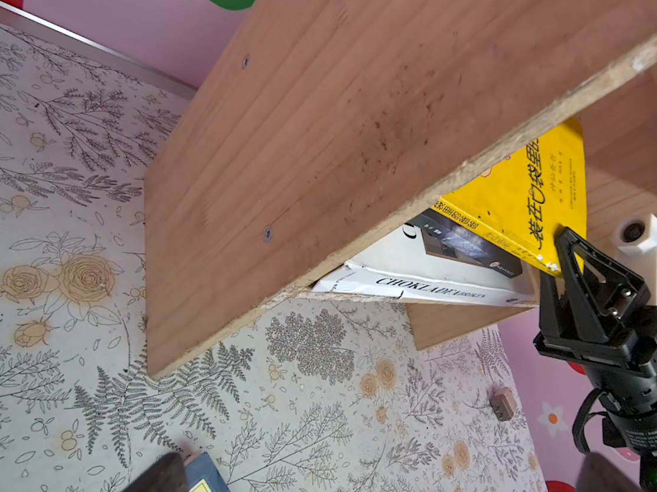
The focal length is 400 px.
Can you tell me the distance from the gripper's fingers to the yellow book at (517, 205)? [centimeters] About 22.5 centimeters.
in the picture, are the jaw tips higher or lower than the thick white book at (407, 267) Lower.
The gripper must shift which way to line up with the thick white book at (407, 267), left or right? Right.
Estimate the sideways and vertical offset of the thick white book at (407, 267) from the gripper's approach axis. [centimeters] 1.7 centimeters right / 3.8 centimeters down.
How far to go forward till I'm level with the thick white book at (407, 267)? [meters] About 0.163 meters.
